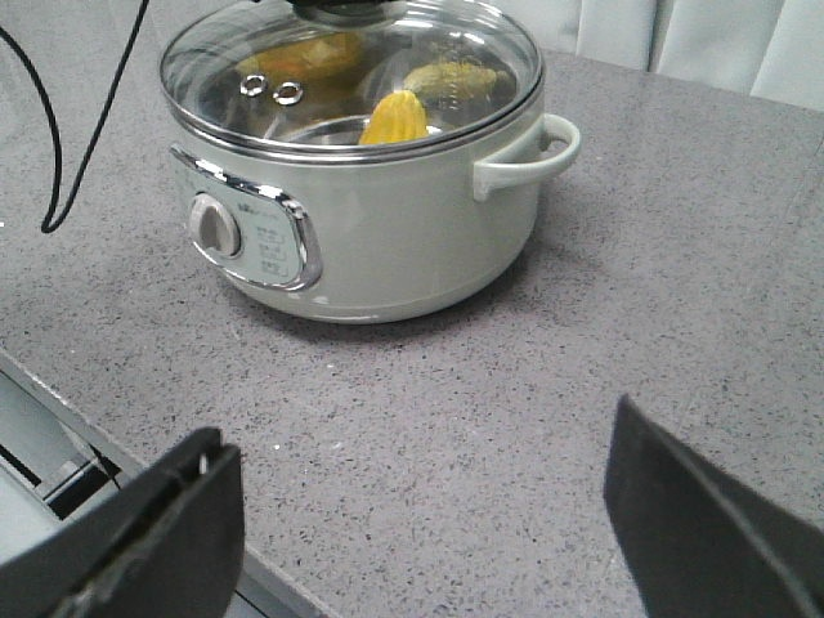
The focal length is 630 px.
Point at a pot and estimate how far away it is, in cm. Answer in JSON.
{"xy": [362, 160], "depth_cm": 32.0}
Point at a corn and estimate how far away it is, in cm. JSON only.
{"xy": [399, 116], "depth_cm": 45.6}
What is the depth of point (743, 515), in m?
0.079
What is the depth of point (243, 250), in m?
0.368
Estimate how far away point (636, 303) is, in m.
0.432
